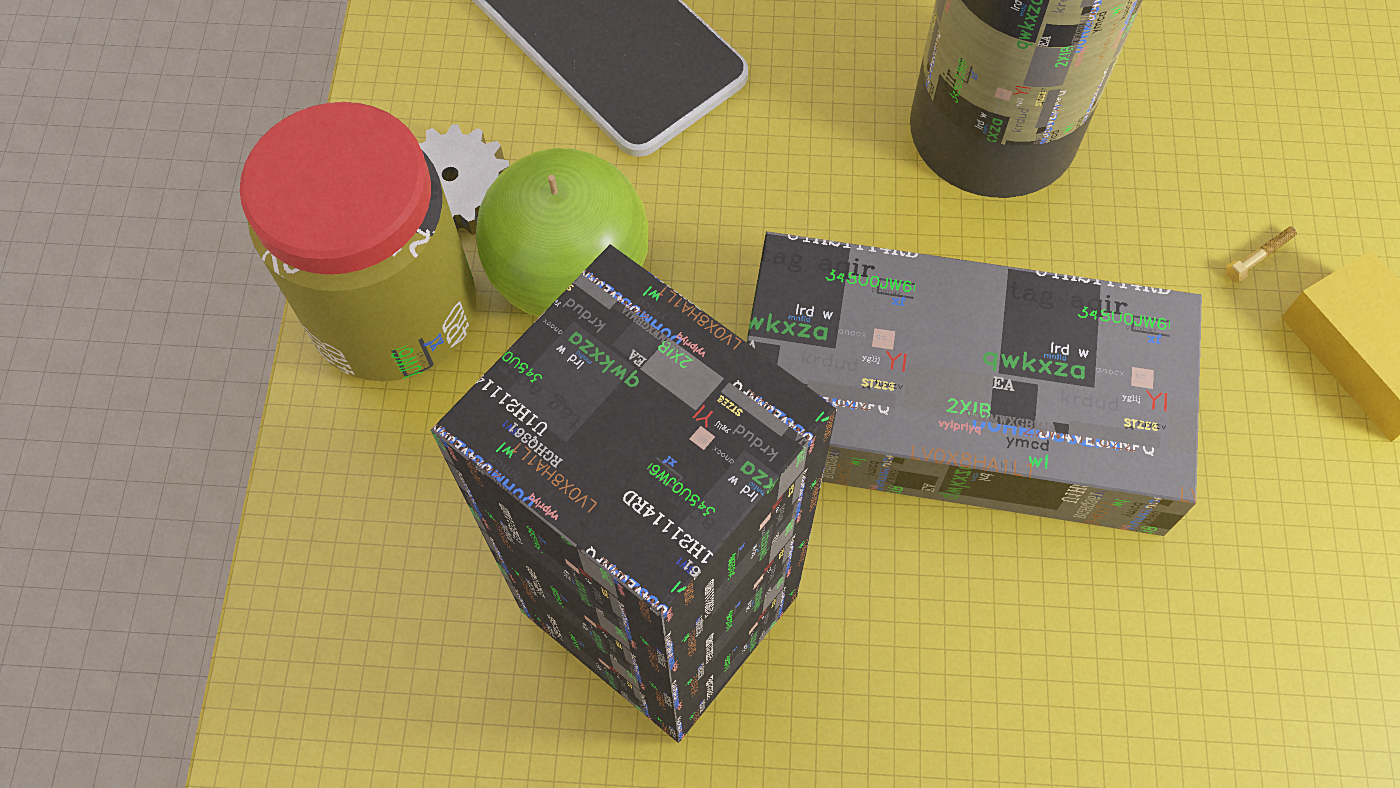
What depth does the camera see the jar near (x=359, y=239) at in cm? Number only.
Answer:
46.8
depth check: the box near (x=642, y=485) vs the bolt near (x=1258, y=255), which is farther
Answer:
bolt
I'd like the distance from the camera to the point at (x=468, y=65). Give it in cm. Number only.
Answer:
62.5
